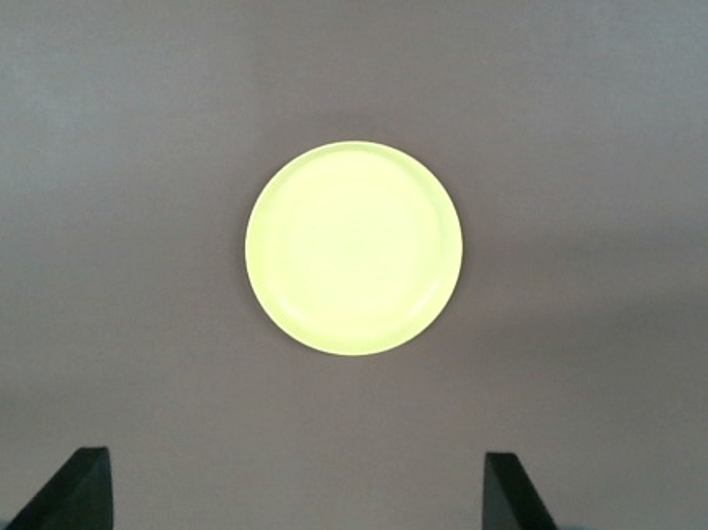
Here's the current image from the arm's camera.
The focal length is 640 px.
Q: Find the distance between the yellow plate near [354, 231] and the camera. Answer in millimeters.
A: The yellow plate near [354, 231] sits about 546 millimeters away.
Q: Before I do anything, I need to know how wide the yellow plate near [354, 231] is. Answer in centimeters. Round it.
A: That'd be about 18 centimeters.
